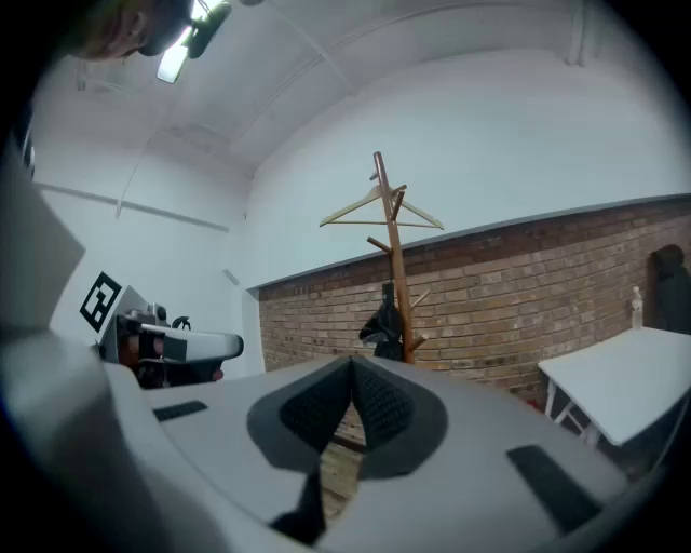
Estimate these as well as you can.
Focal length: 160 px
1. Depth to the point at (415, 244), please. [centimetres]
~79.0 cm
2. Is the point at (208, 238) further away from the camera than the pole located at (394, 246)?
yes
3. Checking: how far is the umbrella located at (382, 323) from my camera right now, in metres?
~0.416 m
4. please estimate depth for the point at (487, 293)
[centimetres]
~64.4 cm
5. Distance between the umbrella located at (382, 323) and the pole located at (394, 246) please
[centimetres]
~22.6 cm
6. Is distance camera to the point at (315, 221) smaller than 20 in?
no
